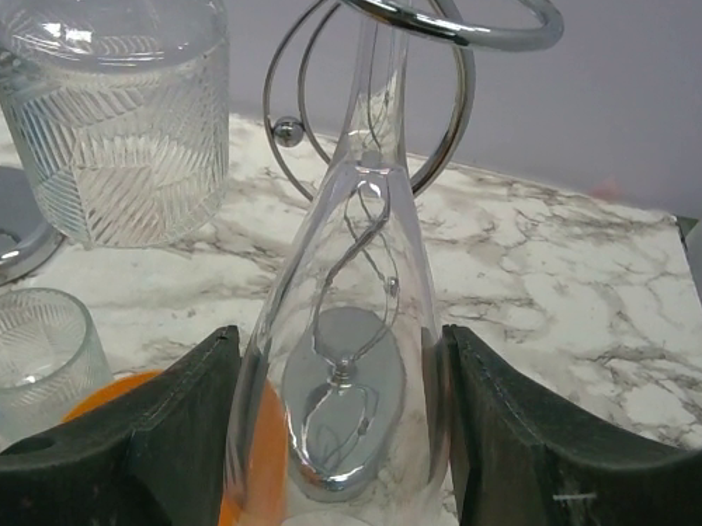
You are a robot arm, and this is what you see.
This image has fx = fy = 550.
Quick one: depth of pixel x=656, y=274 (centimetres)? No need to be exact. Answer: Roughly 55cm from the viewpoint.
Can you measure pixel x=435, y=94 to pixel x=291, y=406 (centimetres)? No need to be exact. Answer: 54cm or so.
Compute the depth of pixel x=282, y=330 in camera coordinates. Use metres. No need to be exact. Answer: The depth is 0.12m.
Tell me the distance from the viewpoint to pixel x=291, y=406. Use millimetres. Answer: The depth is 119mm.
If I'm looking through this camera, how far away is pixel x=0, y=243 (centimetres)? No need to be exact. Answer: Looks like 46cm.
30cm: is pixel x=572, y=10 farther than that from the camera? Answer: Yes.
